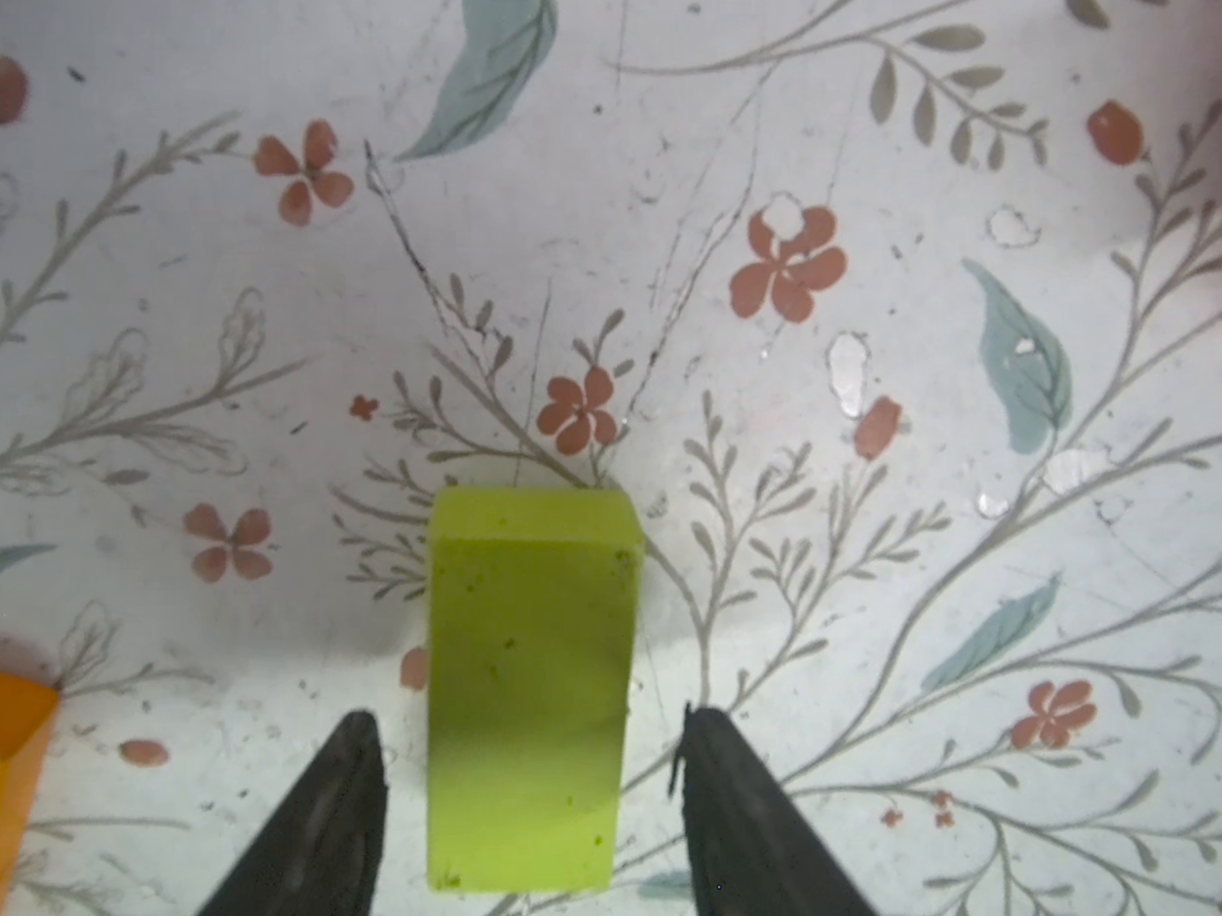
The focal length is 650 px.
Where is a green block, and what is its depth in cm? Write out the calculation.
Pixel: (531, 606)
Edge pixels: (429, 689), (628, 690)
Apparent size = √((628 - 429)² + (690 - 689)²) = 199 px
True size ≈ 2.8 cm
Depth = focal length × true size / apparent size = 650 × 2.8 / 199 = 9.1 cm
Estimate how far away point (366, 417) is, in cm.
9.8
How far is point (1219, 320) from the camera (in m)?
0.100
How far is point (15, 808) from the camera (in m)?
0.108
